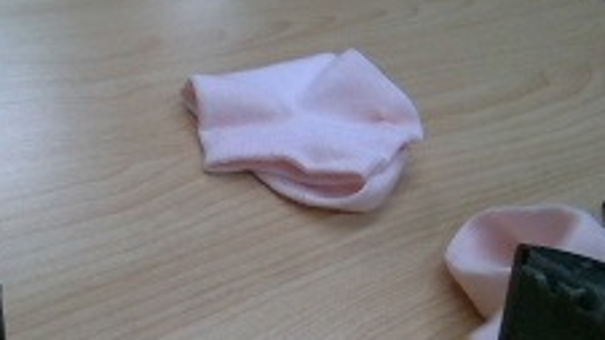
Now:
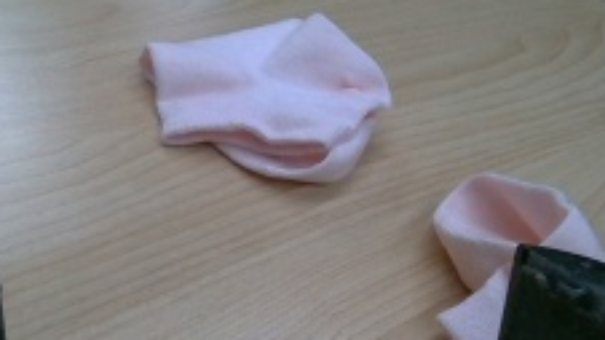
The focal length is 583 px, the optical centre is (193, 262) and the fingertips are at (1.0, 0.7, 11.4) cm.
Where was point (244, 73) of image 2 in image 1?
[282, 105]
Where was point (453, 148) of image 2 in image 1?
[481, 180]
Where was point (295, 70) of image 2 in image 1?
[331, 103]
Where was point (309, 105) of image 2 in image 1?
[345, 137]
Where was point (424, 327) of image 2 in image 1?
out of view
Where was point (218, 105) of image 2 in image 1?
[258, 136]
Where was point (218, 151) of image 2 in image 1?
[258, 179]
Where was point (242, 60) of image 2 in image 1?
[280, 92]
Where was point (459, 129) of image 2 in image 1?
[486, 161]
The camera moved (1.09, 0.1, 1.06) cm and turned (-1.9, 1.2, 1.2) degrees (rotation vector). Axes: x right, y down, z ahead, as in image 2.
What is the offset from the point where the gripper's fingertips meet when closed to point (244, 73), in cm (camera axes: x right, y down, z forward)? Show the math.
Match in image 1: (282, 105)
Lens distortion: small
With the camera's turn undone = (282, 105) rotated by (1.9, -1.2, -1.2) degrees = (267, 83)
Parallax in x = 267 − 244 = 23 px
Pixels from centre = 267 − 193 = 74 px
Depth = (focal length × move right − pixels from centre × move ahead) / parallax = (583 × 1.09 − 74 × 1.06) / 23 = (635.47 − 78.44) / 23 = 557.03 / 23 = 24.2 cm
Right of the camera = (x − centre x) × depth / focal length = (244 − 193) × 24.2 / 583 = 2.1 cm
Down from the camera = (y − centre y) × depth / focal length = (73 − 262) × 24.2 / 583 = -7.8 cm
Offset = (right, down, depth) − fingertips = (2.1, -7.8, 24.2) − (1.0, 0.7, 11.4) = (1.1, -8.5, 12.8) cm
Would closing now pinch that exact spot? no
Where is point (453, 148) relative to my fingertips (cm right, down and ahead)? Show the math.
Match in image 1: (481, 180)
Lens distortion: small, but there's too little parallax to triangulate reliably
Estimated depth ≈ 25.5 cm
Right of the camera = (x − centre x) × depth / focal length = (453 − 193) × 25.5 / 583 = 11.4 cm
Down from the camera = (y − centre y) × depth / focal length = (148 − 262) × 25.5 / 583 = -5.0 cm
Offset = (right, down, depth) − fingertips = (11.4, -5.0, 25.5) − (1.0, 0.7, 11.4) = (10.4, -5.7, 14.1) cm
Would closing now pinch that exact spot? no
